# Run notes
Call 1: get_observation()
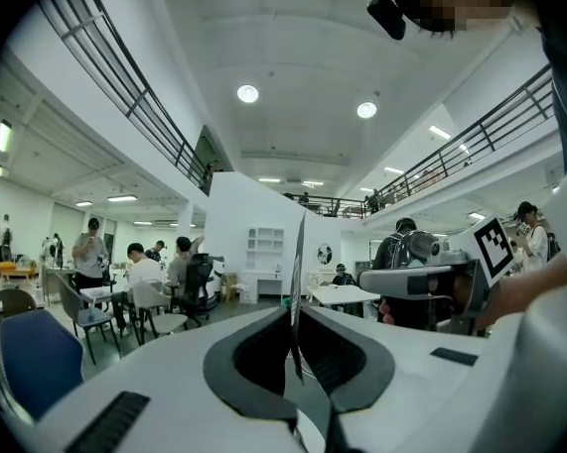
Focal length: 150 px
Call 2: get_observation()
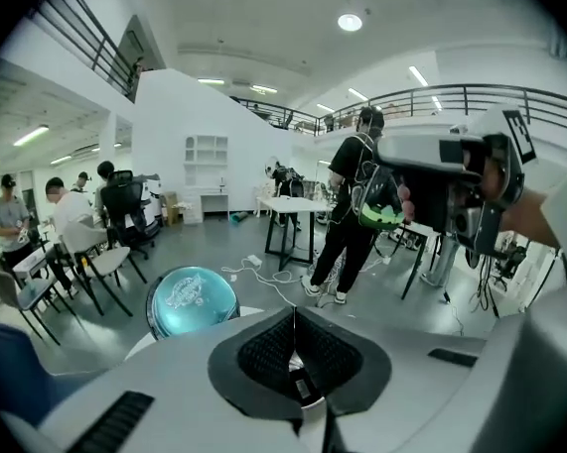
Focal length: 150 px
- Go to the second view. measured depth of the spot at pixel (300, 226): 3.70 m
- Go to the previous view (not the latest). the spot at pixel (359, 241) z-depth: 7.20 m
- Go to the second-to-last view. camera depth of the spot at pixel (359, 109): 3.73 m
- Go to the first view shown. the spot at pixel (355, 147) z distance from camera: 6.65 m
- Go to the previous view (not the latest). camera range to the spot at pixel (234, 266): 4.36 m
